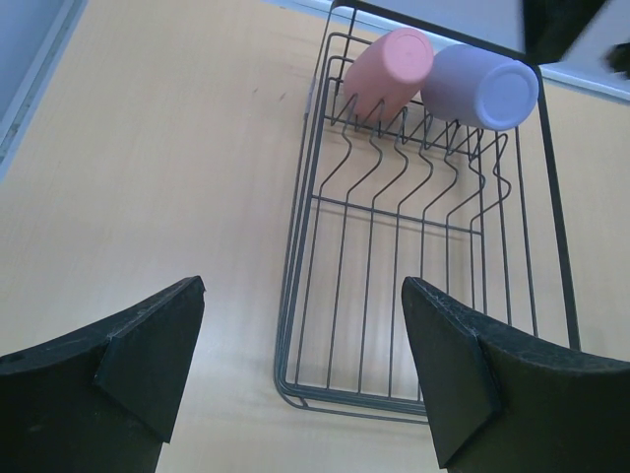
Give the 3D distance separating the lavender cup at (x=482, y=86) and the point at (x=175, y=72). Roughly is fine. roughly 13 in
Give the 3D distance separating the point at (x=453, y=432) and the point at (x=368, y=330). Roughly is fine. roughly 12 in
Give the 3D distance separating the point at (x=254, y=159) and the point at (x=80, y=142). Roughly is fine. roughly 7 in
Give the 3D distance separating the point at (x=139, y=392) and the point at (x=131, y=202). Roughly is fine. roughly 13 in
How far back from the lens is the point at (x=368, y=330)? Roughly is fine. roughly 16 in
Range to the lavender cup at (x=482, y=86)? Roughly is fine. roughly 13 in
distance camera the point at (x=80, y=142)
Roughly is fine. roughly 16 in
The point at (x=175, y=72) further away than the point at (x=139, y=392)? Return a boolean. true
